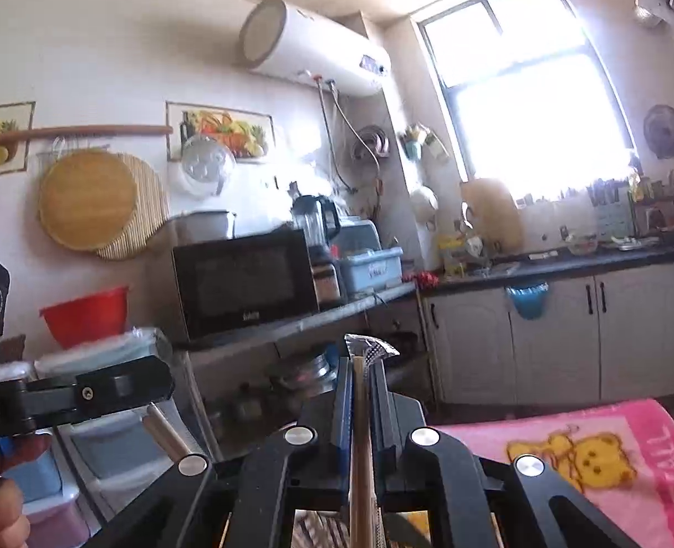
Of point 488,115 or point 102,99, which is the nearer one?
point 102,99

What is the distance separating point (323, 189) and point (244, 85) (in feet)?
2.387

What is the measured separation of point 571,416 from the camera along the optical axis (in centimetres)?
47.5

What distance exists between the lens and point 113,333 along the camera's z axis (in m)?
0.742

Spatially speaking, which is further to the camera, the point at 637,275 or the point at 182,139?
the point at 182,139

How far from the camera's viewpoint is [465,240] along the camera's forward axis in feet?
5.877

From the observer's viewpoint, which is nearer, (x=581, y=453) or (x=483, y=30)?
(x=581, y=453)

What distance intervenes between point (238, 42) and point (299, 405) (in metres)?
1.795

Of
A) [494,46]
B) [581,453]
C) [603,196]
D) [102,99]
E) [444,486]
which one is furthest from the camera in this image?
[494,46]

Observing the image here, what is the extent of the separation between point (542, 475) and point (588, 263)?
146.4 centimetres

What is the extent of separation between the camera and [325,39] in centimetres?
140.7

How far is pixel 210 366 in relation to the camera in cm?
121.0

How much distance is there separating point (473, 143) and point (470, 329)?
1247mm

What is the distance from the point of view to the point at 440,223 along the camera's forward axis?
2.093m

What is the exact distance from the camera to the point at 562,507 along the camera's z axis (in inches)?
1.90

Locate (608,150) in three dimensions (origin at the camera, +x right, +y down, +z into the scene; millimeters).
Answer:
(1533, -736, 1390)

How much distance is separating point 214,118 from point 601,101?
212.9 centimetres

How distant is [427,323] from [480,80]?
1.658 m

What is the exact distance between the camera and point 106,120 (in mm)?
1000

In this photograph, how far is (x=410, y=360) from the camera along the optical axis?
5.032 feet

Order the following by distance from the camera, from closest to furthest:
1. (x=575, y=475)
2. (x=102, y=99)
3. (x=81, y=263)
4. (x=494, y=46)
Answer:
(x=575, y=475) < (x=81, y=263) < (x=102, y=99) < (x=494, y=46)

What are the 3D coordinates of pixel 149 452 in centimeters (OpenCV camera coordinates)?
(-50.6, 46.4, 71.1)

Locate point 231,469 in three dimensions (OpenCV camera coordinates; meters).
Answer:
(-0.027, 0.048, 0.072)
